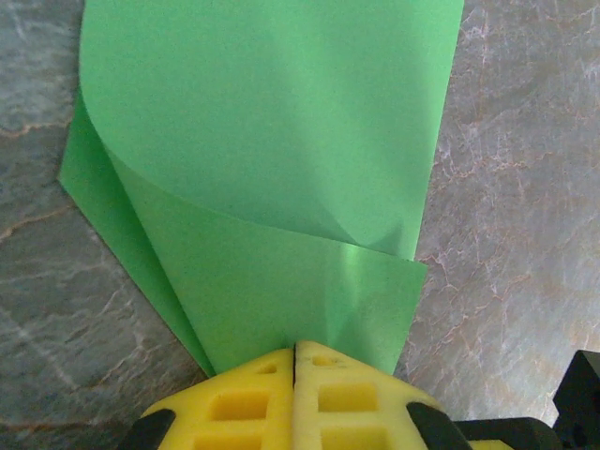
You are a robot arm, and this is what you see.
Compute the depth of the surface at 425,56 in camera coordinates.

Approx. 115 mm

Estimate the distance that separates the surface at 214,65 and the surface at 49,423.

Approx. 72 mm

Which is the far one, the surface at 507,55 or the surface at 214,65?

The surface at 507,55

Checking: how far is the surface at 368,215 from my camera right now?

Approx. 105 mm

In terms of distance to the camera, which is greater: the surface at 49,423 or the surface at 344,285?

The surface at 344,285

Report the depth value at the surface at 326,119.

Approx. 92 mm

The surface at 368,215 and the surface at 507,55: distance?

Approx. 104 mm

